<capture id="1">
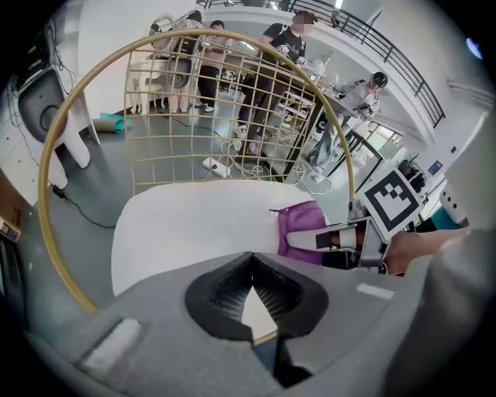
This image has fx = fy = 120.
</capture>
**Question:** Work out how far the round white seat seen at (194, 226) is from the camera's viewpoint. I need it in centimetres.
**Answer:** 17.7

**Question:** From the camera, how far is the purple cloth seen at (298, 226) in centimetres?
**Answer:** 18.5

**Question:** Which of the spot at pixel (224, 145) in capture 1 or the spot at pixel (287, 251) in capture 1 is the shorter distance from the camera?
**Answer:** spot at pixel (287, 251) in capture 1

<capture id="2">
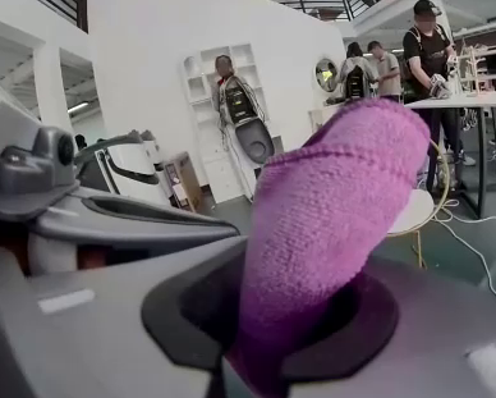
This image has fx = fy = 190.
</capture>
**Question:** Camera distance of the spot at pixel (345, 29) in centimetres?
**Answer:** 327.2

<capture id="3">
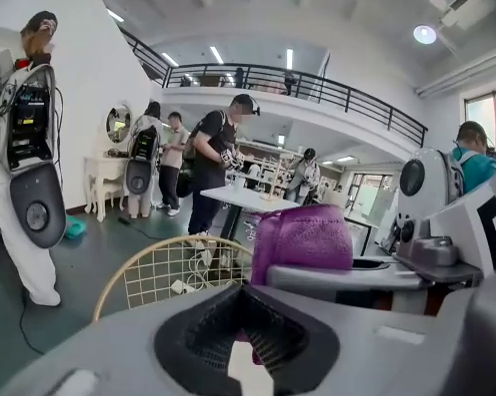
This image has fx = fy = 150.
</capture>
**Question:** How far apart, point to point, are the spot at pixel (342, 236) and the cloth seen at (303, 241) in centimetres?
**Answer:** 3.3

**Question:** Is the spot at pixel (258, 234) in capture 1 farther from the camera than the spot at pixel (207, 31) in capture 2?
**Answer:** No.

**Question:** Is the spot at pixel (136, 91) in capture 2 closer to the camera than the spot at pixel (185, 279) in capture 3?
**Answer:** No.

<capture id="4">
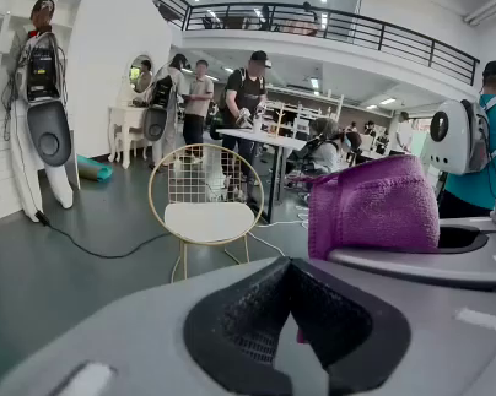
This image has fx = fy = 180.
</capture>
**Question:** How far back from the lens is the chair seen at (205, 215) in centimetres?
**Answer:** 89.2

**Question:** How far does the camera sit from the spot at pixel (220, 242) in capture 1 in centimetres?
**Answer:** 17.9

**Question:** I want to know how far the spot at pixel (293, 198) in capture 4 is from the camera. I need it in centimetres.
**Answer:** 225.4

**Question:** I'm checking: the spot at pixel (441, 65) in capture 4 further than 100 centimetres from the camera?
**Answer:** Yes.

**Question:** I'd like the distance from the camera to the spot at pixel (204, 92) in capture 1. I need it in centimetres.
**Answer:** 147.0

